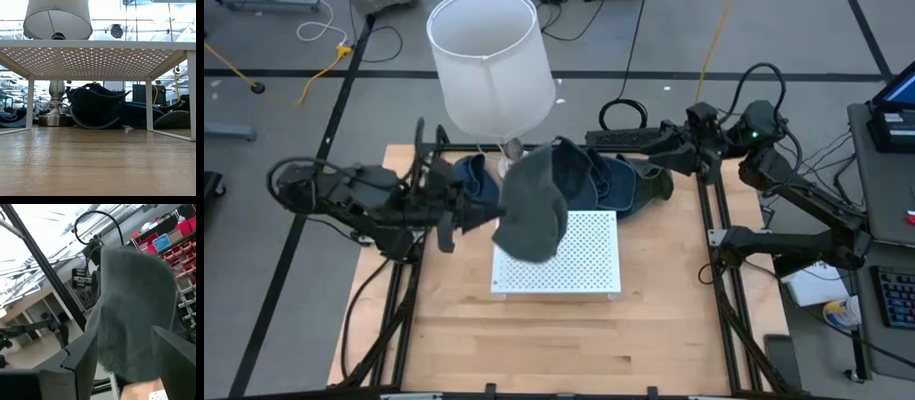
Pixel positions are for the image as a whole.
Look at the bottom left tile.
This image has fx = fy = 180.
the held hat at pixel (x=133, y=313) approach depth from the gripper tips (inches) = 1.4
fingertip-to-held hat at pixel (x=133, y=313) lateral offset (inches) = 0.4 right
